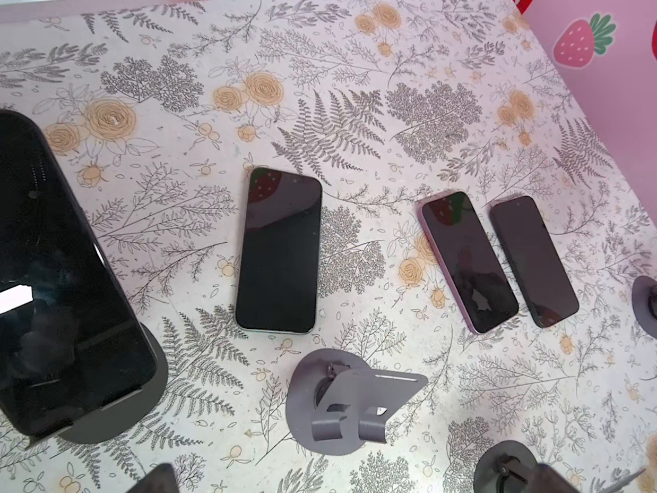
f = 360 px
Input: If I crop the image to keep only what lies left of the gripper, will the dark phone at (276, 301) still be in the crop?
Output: yes
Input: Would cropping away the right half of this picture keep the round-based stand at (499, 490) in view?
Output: no
